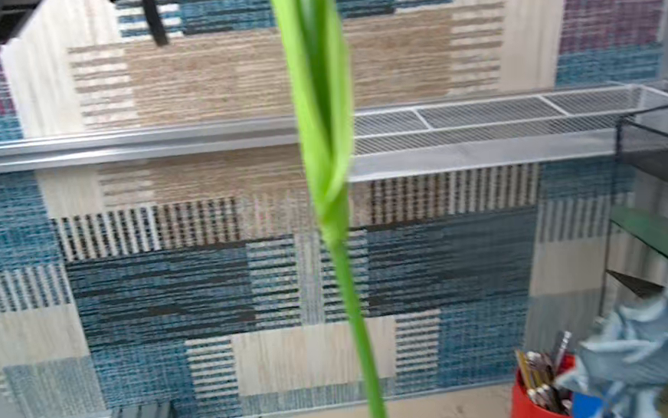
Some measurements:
Query: Quick one: depth of the surface at (75,394)? Answer in a sentence.
Result: It's about 76.0 centimeters away.
Query: Checking: how far is the surface at (283,185) from the surface at (75,394)? Tell me briefly.
Result: Roughly 45.2 centimeters in a straight line.
Query: Who's closer to the camera, the surface at (68,204) or the surface at (473,273)? Tell me briefly.
Result: The surface at (68,204), I think.
Query: Let me know the depth of the surface at (283,185). Answer in a sentence.
Result: The surface at (283,185) sits about 70.3 centimeters away.
Query: Checking: how far is the surface at (511,231) from my camera right now? Tell me briefly.
Result: About 77.1 centimeters.
